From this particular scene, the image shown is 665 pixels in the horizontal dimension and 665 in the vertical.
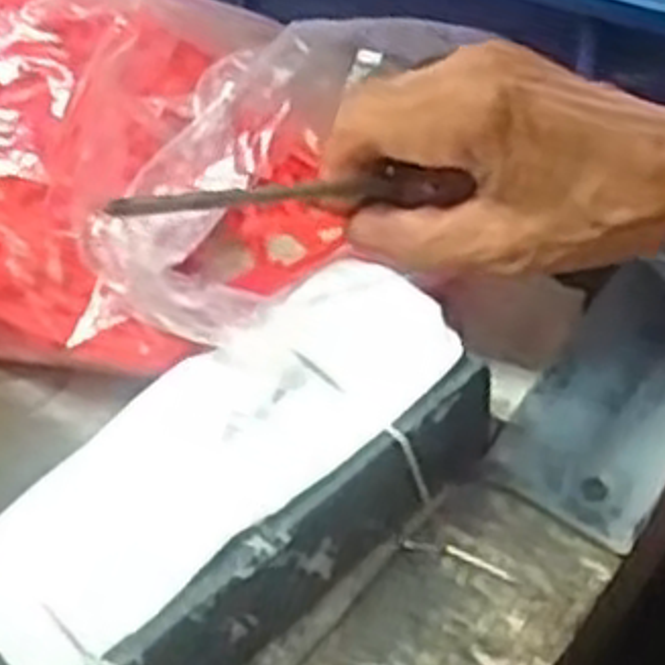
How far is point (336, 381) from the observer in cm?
41.1

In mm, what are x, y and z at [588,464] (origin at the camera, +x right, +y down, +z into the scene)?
(78, 40, 433)

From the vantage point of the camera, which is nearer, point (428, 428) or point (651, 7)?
point (428, 428)

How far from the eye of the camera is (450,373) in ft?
1.34

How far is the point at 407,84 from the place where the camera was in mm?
404

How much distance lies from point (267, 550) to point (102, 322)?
104 millimetres

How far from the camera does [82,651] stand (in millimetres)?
363

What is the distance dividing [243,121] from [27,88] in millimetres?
69

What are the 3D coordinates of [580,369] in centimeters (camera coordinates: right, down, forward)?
(7.9, 1.1, 45.1)

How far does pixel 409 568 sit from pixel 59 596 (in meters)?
0.10

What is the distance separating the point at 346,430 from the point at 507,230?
72 millimetres

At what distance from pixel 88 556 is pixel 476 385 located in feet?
0.39

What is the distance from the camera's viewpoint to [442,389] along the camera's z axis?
0.41 meters

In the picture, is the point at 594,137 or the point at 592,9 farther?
the point at 592,9

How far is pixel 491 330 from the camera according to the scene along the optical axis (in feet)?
1.58

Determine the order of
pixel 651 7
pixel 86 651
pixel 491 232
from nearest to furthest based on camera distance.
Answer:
pixel 86 651, pixel 491 232, pixel 651 7

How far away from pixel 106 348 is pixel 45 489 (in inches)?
2.54

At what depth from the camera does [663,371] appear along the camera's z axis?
0.45 m

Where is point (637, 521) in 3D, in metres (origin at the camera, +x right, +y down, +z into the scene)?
(0.090, 0.055, 0.421)

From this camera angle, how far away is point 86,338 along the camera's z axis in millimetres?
446

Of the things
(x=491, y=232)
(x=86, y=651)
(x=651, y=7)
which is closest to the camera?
(x=86, y=651)

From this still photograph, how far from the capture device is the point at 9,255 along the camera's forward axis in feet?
1.49

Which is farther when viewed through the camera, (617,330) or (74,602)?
(617,330)
